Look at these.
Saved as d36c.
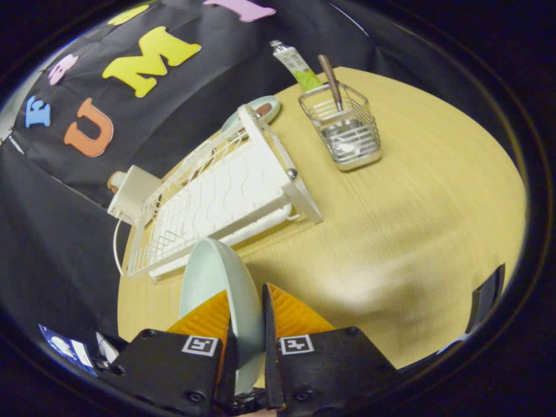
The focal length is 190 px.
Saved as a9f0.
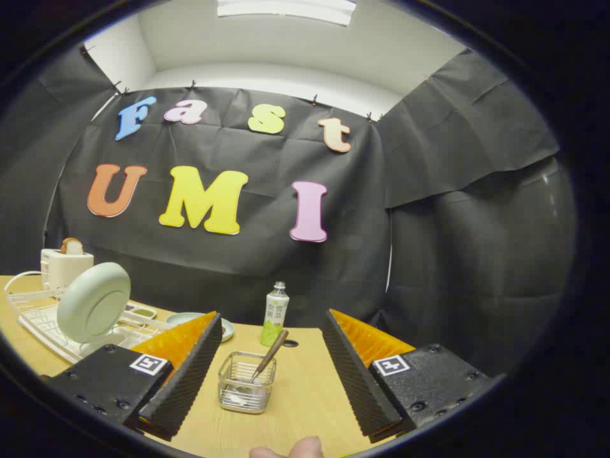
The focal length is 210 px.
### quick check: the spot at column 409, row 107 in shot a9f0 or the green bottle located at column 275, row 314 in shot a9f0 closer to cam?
the green bottle located at column 275, row 314 in shot a9f0

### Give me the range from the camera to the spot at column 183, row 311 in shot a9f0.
approximately 64.1 centimetres

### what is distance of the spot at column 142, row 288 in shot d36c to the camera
approximately 38.7 centimetres

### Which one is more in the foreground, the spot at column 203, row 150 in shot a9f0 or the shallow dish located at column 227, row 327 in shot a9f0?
the shallow dish located at column 227, row 327 in shot a9f0

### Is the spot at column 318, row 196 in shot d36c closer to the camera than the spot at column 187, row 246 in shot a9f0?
yes

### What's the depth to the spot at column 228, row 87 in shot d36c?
approximately 54.6 centimetres

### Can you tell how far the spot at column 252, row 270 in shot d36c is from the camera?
approximately 23.5 centimetres

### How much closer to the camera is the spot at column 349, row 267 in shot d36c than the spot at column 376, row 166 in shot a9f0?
86.9 centimetres

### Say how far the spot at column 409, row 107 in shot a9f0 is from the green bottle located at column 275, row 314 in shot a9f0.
approximately 130.9 centimetres

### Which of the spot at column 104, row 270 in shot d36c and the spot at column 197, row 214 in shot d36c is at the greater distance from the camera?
the spot at column 104, row 270 in shot d36c

